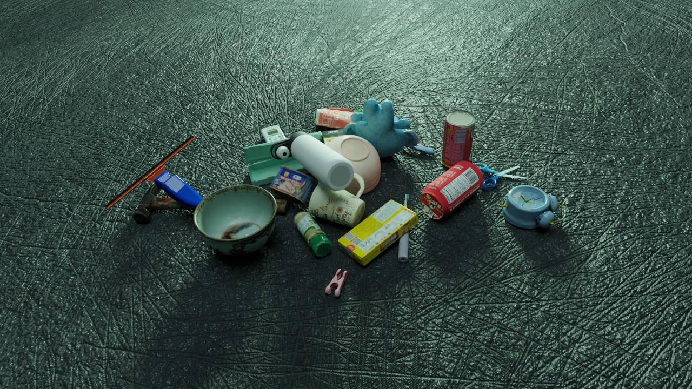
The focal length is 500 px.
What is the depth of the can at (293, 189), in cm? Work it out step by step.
Opposite edges: (274, 176), (311, 194)
True size across the line of sight ≈ 9.0 cm
Size in the image = √((311 − 274)² + (194 − 176)²) = 41 px
Distance from the camera = focal length × true size / size in the image = 500 × 9.0 / 41 = 109.8 cm
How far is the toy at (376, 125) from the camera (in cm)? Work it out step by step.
Opposite edges: (367, 100), (412, 147)
True size across the line of sight ≈ 15.2 cm
Size in the image = √((412 − 367)² + (147 − 100)²) = 65 px
Distance from the camera = focal length × true size / size in the image = 500 × 15.2 / 65 = 116.9 cm
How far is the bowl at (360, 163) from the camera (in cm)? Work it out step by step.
Opposite edges: (335, 137), (374, 188)
True size across the line of sight ≈ 14.5 cm
Size in the image = √((374 − 335)² + (188 − 137)²) = 64 px
Distance from the camera = focal length × true size / size in the image = 500 × 14.5 / 64 = 113.3 cm
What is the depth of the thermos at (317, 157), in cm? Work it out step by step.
Opposite edges: (277, 142), (350, 183)
True size across the line of sight ≈ 17.7 cm
Size in the image = √((350 − 277)² + (183 − 142)²) = 84 px
Distance from the camera = focal length × true size / size in the image = 500 × 17.7 / 84 = 105.4 cm
